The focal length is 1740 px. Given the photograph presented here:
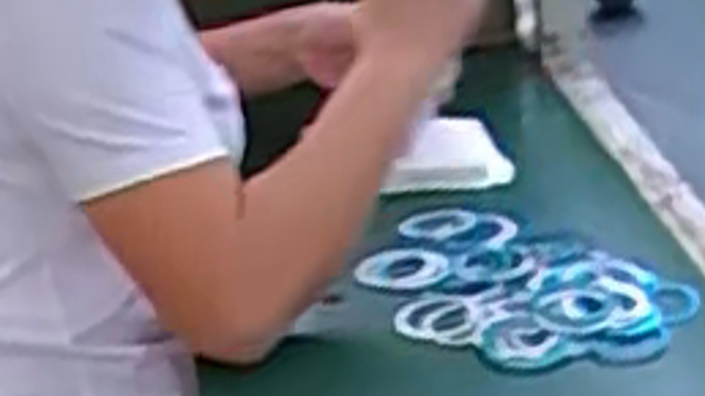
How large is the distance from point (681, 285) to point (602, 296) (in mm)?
51

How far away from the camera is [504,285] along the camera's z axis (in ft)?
3.895

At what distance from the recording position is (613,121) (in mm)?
1394

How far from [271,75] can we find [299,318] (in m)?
0.434

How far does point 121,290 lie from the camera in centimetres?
121.9

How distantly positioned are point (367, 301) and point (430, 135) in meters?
0.211

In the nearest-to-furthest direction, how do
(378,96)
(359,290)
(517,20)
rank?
1. (378,96)
2. (359,290)
3. (517,20)

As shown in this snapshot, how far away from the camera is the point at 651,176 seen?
4.527ft

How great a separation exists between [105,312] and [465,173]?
33.4 centimetres

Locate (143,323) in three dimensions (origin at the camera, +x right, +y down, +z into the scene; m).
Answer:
(-0.148, 0.089, 1.226)

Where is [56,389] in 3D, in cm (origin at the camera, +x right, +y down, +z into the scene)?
(-20.8, 13.4, 120.9)

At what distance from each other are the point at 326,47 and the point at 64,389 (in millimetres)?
492

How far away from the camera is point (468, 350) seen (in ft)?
3.739

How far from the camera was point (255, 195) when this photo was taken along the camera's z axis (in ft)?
3.685

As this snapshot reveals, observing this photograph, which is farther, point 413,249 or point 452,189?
point 452,189

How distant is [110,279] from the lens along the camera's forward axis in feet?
3.969

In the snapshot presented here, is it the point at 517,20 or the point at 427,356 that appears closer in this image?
the point at 427,356

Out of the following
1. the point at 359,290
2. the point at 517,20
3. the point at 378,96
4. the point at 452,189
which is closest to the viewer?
the point at 378,96

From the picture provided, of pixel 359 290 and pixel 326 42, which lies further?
pixel 326 42

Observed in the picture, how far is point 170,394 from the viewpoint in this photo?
1.231 meters

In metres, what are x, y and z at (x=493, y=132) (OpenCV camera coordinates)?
(0.116, -0.054, 1.439)

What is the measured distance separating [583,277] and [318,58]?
1.633ft

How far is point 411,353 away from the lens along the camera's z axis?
3.741 feet
